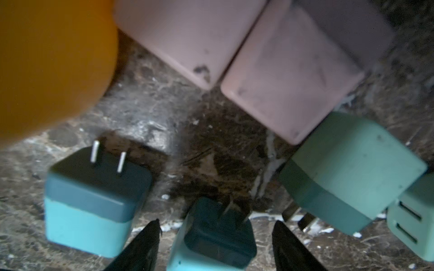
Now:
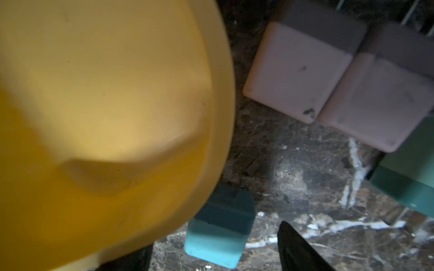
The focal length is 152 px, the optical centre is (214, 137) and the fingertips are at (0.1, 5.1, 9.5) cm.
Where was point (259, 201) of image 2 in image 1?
[163, 183]
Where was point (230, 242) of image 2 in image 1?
[103, 228]
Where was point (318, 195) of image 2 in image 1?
[228, 182]
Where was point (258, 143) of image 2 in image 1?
[163, 111]
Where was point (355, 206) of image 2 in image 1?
[264, 198]
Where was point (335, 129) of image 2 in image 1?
[235, 103]
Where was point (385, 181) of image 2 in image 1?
[289, 176]
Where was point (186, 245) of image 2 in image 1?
[45, 229]
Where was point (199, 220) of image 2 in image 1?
[54, 202]
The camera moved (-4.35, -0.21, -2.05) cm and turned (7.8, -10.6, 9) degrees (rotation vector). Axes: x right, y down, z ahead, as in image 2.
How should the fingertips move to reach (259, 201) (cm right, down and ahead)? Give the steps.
In image 1: (163, 183)
Lens distortion: small
With the camera's turn undone = (163, 183) rotated by (-7.8, 10.6, -9) degrees = (200, 210)
Disparity in x = 200 - 259 = -59 px
Pixels from centre = 200 - 214 = -14 px
Depth = (focal length · move right - pixels from centre · move ahead) / disparity = (152 · (-4.35) - (-14) · (-2.05)) / (-59) = (-661.2 - 28.7) / (-59) = -689.9 / (-59) = 11.7 cm
Right of the camera ≈ 3.4 cm
Down from the camera ≈ 4.6 cm
From the fingertips = (right, down, depth) - fingertips = (3.4, 4.6, 11.7) - (0.1, 5.1, 9.5) = (3.3, -0.5, 2.2) cm
Would closing now pinch that exact spot? no
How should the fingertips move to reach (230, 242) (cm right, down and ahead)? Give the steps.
In image 1: (103, 228)
Lens distortion: small
With the camera's turn undone = (103, 228) rotated by (-7.8, 10.6, -9) degrees = (149, 262)
Disparity in x = 149 - 230 = -81 px
Pixels from centre = 149 - 214 = -65 px
Depth = (focal length · move right - pixels from centre · move ahead) / disparity = (152 · (-4.35) - (-65) · (-2.05)) / (-81) = (-661.2 - 133.25) / (-81) = -794.45 / (-81) = 9.8 cm
Right of the camera ≈ 1.0 cm
Down from the camera ≈ 6.3 cm
From the fingertips = (right, down, depth) - fingertips = (1.0, 6.3, 9.8) - (0.1, 5.1, 9.5) = (0.9, 1.2, 0.3) cm
Would closing now pinch that exact spot? maybe
